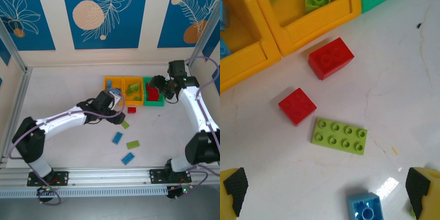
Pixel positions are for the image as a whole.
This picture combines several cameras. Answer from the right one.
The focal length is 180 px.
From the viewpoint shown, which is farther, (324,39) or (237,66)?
(324,39)

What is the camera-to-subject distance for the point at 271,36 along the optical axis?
18.1 centimetres

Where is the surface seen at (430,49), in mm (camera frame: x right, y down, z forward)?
(155, -93, 283)

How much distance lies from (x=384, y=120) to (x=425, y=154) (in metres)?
0.07

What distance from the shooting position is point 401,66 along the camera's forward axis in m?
0.27

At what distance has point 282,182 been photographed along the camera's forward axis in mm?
200

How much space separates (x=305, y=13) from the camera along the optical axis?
0.24 metres

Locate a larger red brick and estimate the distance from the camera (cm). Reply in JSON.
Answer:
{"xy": [331, 57], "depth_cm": 22.1}

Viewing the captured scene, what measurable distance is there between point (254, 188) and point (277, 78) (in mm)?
131

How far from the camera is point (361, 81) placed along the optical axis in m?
0.25

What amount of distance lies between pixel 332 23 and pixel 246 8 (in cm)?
9.9

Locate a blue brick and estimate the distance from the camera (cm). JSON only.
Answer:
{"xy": [364, 211], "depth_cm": 19.4}

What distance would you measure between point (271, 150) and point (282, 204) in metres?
0.06

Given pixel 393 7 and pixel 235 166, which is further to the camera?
pixel 393 7

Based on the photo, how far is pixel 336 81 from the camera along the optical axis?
9.41 inches

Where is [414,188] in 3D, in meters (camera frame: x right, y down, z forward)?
(0.041, 0.038, 0.088)

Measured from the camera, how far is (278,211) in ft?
0.63

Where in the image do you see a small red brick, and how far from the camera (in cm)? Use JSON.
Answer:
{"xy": [298, 107], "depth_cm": 20.2}

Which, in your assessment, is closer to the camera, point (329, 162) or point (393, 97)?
point (329, 162)

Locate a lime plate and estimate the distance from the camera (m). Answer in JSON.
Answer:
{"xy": [339, 135], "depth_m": 0.214}

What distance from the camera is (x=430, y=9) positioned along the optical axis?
0.988ft
